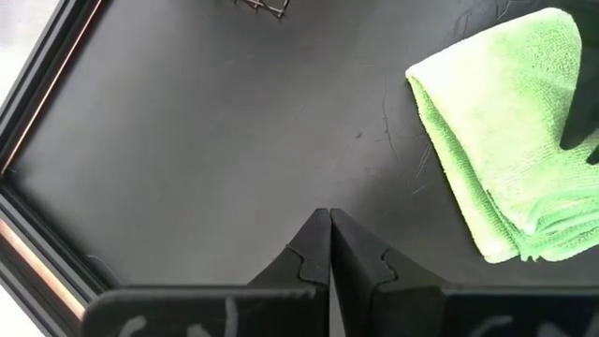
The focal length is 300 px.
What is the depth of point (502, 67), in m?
0.225
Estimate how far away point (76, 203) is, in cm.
32.0
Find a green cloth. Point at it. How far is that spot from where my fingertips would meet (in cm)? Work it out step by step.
Where the fingertips would meet: pixel (330, 224), depth ≈ 11.0 cm
Green cloth: pixel (493, 85), depth ≈ 22.6 cm
Ahead = object depth − fingertip depth = 22.6 − 11.0 = 11.6 cm
Right of the fingertips ≈ 13.4 cm
Down from the fingertips ≈ -8.4 cm
Straight-line distance = √(ahead² + right² + down²) = √(11.6² + 13.4² + (-8.4)²) = 19.6 cm
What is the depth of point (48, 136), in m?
0.333
